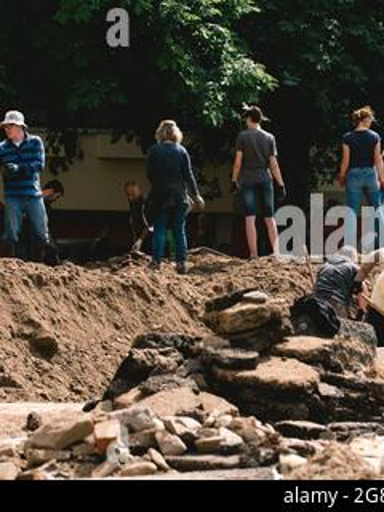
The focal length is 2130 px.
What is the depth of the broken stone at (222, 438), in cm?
1531.2
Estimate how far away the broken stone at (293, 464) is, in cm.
1473.4
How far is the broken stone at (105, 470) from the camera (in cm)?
1471.9
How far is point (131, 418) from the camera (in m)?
15.562
